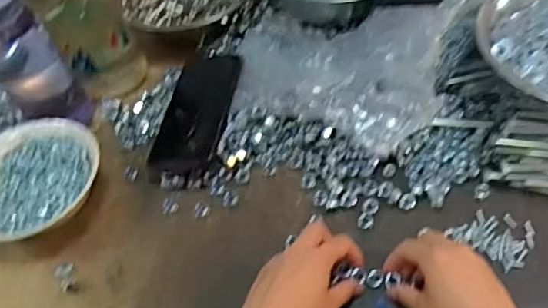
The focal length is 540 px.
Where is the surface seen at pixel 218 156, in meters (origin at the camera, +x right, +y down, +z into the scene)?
(-0.059, 0.003, 0.623)

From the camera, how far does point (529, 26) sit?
54.4 cm

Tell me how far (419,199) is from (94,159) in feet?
1.162

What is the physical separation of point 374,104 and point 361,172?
117 mm

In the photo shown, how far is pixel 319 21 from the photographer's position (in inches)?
28.07

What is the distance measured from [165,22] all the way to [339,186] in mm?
349

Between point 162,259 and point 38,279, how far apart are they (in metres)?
0.126

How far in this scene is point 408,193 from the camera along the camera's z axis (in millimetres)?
562

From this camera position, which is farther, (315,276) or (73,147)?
(73,147)

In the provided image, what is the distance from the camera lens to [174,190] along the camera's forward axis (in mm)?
630

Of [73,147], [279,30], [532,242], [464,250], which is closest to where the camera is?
[464,250]

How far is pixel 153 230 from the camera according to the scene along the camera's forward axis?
0.605 metres

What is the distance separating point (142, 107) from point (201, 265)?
0.235 m

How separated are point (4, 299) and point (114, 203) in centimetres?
13.8

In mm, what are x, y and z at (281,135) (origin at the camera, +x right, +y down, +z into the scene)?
(11, -21, 634)

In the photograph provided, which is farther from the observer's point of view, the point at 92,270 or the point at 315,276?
the point at 92,270

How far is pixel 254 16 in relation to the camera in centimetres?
76.1

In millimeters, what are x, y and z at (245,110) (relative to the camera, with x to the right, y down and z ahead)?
(-31, -50, 642)

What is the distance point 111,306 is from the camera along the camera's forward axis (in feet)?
1.842

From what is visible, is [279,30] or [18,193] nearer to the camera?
[18,193]

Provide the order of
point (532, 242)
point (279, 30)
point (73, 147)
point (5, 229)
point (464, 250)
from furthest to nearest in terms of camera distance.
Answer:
point (279, 30) > point (73, 147) > point (5, 229) > point (532, 242) > point (464, 250)

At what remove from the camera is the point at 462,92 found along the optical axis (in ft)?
2.040

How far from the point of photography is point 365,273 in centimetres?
51.9
